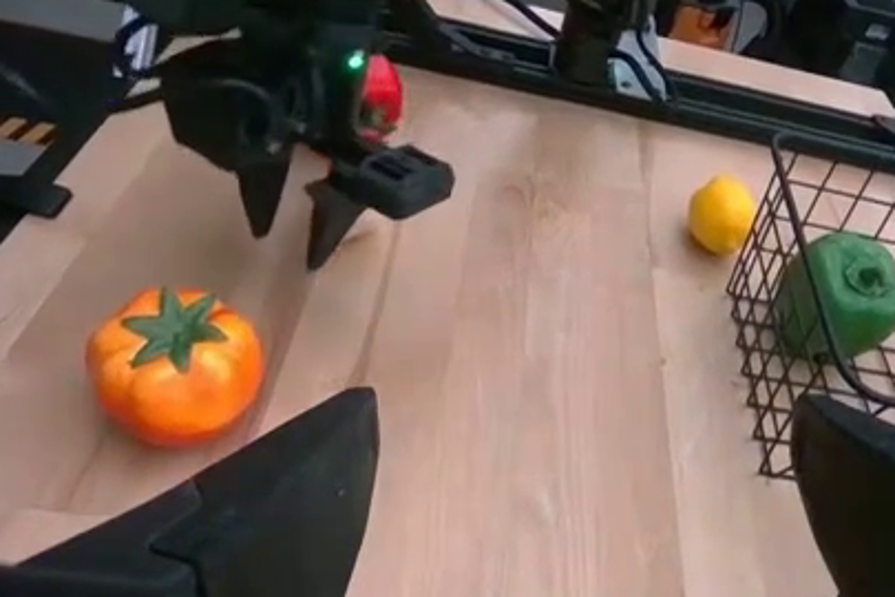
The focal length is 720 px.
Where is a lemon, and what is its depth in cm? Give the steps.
Location: (725, 204)
Opposite edges: (704, 246), (737, 179)
Apparent span = sqrt((737 - 704)^2 + (246 - 179)^2) = 75 px
Actual span: about 5.9 cm
Depth = focal length * actual span / apparent span = 720 * 5.9 / 75 = 56.6 cm
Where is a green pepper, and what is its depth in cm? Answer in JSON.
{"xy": [847, 259], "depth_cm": 47.4}
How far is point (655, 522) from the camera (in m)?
0.397
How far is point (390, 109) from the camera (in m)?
0.537
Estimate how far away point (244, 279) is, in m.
0.450
